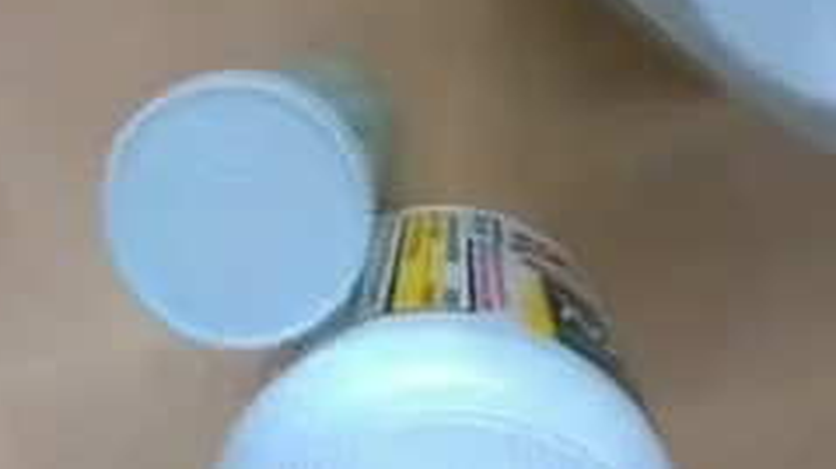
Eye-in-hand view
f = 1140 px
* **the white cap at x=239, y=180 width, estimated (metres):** 0.026
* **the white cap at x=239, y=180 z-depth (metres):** 0.108
